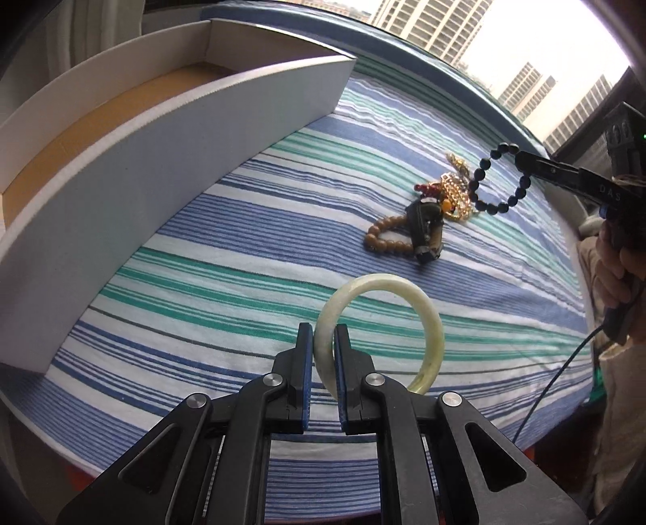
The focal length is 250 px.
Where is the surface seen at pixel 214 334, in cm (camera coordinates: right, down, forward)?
(-7.3, 4.4, 15.6)

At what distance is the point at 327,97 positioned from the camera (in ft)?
0.895

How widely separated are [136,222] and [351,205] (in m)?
0.194

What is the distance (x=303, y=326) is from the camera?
0.119 m

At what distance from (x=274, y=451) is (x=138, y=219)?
18.7cm

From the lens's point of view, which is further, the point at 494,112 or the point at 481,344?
the point at 494,112

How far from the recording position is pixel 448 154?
0.388 metres

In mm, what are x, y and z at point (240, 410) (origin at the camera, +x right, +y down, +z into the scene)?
(-24, 42, 63)

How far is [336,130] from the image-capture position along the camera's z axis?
304mm

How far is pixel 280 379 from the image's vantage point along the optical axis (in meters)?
0.079

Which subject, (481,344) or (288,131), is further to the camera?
(288,131)

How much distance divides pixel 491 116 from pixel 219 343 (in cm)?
82.3

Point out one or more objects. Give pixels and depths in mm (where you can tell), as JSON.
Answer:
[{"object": "striped cloth", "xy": [250, 258], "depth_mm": 189}, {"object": "pale green bangle", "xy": [382, 327]}, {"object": "brown bead bracelet", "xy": [384, 238]}]

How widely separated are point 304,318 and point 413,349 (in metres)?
0.100

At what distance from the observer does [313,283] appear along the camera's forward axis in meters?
0.195

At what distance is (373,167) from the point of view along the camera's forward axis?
0.288m

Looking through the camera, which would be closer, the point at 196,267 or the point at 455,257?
the point at 196,267

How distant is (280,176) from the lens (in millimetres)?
235
